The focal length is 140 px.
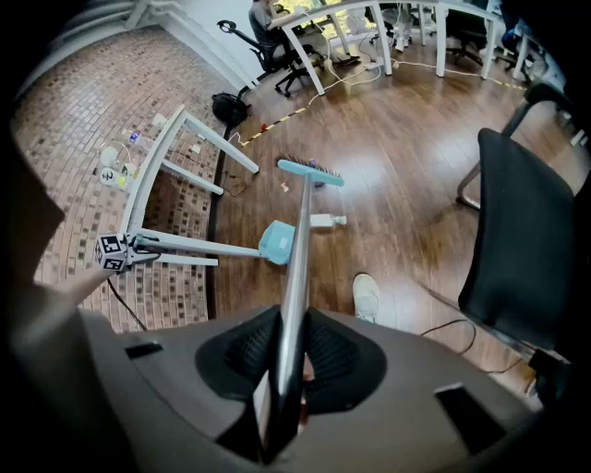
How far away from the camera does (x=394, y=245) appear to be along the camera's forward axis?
57.3 cm

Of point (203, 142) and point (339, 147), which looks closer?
point (339, 147)

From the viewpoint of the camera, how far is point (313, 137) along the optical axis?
936 mm

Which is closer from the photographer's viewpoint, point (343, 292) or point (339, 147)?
point (343, 292)

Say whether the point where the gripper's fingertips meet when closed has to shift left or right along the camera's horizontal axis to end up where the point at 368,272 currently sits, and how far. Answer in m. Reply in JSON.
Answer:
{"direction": "right", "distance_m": 0.360}

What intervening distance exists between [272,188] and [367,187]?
65.4 cm

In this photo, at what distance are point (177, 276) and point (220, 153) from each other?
1.471 m

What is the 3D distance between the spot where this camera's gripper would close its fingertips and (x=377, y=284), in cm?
64.1

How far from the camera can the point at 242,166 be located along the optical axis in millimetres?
1296

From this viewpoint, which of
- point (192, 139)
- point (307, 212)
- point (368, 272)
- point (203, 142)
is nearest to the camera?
point (307, 212)

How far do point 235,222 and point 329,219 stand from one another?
80.8cm

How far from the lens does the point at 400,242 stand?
1.845 feet

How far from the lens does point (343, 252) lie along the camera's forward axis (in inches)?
27.00

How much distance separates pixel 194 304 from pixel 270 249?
2.697 feet

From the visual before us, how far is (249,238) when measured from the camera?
102.7cm

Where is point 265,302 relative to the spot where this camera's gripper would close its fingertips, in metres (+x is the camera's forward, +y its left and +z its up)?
(0.742, 0.186, -0.394)

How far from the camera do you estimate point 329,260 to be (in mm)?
714

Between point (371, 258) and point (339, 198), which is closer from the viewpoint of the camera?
point (371, 258)

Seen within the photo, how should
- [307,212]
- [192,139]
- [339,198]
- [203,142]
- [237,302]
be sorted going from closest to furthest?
1. [307,212]
2. [339,198]
3. [237,302]
4. [192,139]
5. [203,142]

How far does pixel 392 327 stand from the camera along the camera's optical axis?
1.620 feet

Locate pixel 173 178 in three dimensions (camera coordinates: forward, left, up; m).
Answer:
(0.953, 1.079, 0.492)

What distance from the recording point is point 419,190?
54.8 centimetres

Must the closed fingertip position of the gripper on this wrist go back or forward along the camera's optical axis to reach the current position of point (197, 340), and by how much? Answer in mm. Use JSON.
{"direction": "back", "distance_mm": 64}

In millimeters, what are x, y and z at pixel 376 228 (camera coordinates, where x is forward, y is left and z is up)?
(630, -401, 28)

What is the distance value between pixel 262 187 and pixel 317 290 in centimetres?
86.2

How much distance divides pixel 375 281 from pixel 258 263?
0.727m

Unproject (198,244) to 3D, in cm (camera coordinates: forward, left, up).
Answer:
(56.5, 44.6, -4.6)
